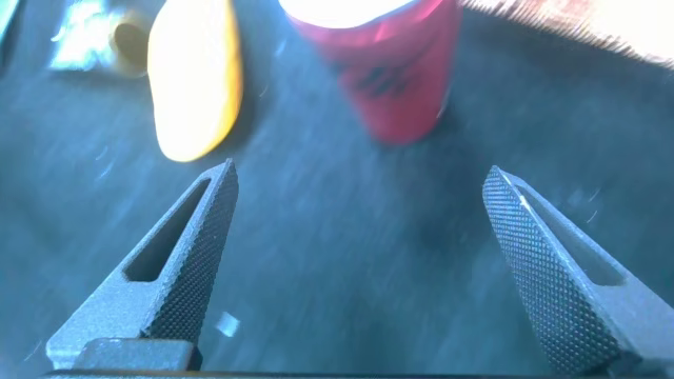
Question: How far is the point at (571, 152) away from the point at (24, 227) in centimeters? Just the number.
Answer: 45.2

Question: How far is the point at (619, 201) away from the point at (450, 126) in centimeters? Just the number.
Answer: 10.3

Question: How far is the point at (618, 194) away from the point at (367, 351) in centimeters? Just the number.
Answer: 17.7

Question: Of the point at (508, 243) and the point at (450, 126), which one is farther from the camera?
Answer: point at (450, 126)

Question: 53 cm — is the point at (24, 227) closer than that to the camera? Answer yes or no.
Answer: Yes

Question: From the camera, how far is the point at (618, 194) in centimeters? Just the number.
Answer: 19.1

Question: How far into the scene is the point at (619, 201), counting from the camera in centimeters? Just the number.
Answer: 19.1

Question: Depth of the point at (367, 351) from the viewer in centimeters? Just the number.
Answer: 22.5

